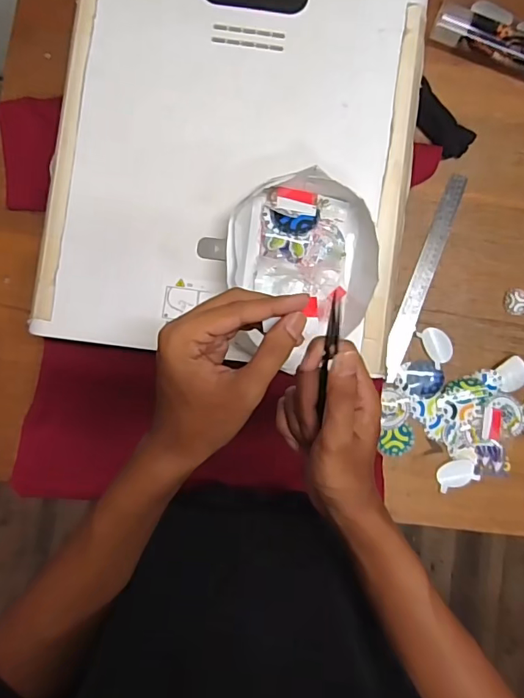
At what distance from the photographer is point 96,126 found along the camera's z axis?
0.54 metres

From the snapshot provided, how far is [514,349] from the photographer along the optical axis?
72.0 centimetres

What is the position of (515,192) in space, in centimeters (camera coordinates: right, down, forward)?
(37.2, -23.1, 70.7)

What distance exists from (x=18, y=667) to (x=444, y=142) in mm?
758

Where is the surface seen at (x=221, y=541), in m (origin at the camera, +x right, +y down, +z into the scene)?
(-0.035, 0.163, 0.429)

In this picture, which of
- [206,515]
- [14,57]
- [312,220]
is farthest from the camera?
[14,57]

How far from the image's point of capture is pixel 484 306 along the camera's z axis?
0.72 metres

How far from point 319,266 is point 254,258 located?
7.2cm

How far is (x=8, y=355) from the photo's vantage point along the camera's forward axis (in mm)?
700

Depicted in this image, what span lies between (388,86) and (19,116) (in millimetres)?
513

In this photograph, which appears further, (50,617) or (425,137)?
(425,137)

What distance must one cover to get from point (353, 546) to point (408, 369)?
38.4 cm

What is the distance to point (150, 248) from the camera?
1.784ft

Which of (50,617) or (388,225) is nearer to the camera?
(50,617)

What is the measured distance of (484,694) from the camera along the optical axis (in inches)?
14.68

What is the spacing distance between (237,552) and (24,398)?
42.7cm

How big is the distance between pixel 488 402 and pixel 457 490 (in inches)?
5.27

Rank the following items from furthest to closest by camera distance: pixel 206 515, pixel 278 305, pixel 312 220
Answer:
pixel 312 220
pixel 206 515
pixel 278 305

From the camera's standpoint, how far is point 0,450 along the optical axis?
68.4 cm

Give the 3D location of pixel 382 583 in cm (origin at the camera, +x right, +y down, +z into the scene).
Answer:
(9.0, 17.5, 38.3)

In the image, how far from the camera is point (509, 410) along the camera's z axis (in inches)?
28.20

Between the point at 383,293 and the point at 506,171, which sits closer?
the point at 383,293

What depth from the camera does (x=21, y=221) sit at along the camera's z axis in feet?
2.30
